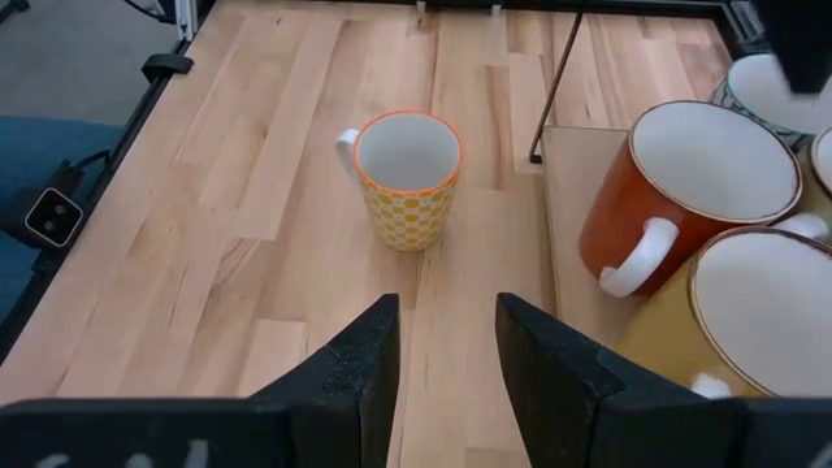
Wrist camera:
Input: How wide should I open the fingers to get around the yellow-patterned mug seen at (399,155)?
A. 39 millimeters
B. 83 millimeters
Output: B.
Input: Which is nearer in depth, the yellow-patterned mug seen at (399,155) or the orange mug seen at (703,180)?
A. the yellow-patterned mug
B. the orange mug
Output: B.
